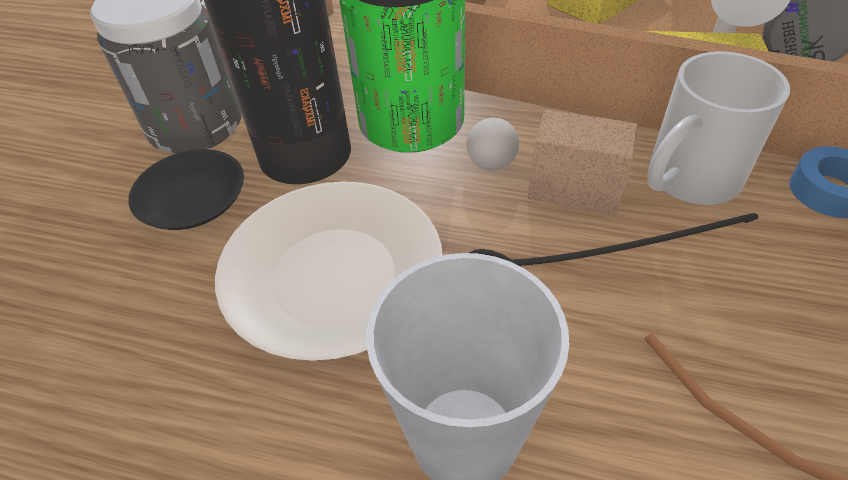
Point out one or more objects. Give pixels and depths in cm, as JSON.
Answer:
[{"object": "bowl", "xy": [186, 189], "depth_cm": 46.2}, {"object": "jar", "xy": [169, 70], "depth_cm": 43.4}]

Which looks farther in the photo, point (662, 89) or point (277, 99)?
point (662, 89)

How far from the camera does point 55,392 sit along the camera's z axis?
35.7cm

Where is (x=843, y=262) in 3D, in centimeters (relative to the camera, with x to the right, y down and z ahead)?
(27.6, 1.5, 39.4)

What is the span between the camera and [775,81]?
399 mm

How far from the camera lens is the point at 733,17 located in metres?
0.49

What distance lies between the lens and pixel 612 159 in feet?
1.29

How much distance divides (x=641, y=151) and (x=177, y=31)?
0.36 metres

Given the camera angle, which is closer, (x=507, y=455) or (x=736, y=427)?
(x=507, y=455)

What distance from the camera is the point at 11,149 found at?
1.675 ft

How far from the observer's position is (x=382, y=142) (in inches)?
18.78

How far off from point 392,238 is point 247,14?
16.8 cm

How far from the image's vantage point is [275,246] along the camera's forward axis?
0.41 metres

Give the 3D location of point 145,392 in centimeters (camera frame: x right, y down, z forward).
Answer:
(-16.5, 9.0, 35.5)

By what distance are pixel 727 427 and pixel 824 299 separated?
0.392ft

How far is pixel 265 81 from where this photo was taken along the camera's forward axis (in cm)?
39.6

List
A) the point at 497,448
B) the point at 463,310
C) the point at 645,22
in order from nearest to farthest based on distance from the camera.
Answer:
the point at 497,448 → the point at 463,310 → the point at 645,22

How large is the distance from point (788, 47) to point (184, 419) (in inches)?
21.78
